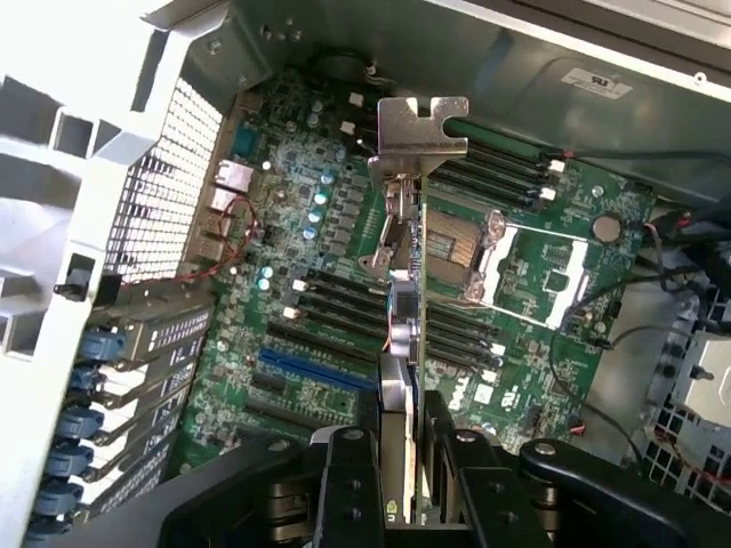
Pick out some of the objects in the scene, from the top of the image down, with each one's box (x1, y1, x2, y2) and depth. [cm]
1. green motherboard: [170, 71, 654, 475], 33.1 cm
2. black RAM slot: [428, 169, 537, 210], 32.2 cm
3. black cable: [548, 267, 686, 476], 31.3 cm
4. black RAM slot: [307, 269, 386, 304], 31.9 cm
5. black RAM slot: [308, 281, 386, 312], 33.0 cm
6. black RAM slot: [302, 293, 387, 327], 32.9 cm
7. black RAM slot: [427, 306, 499, 335], 32.8 cm
8. black RAM slot: [300, 307, 387, 340], 32.9 cm
9. black RAM slot: [427, 320, 489, 346], 32.8 cm
10. black RAM slot: [267, 322, 377, 366], 32.8 cm
11. black RAM slot: [427, 331, 491, 361], 32.8 cm
12. black RAM slot: [426, 344, 483, 371], 33.1 cm
13. blue expansion slot: [259, 348, 377, 392], 32.7 cm
14. black RAM slot: [251, 371, 287, 395], 33.2 cm
15. black RAM slot: [244, 400, 329, 432], 33.1 cm

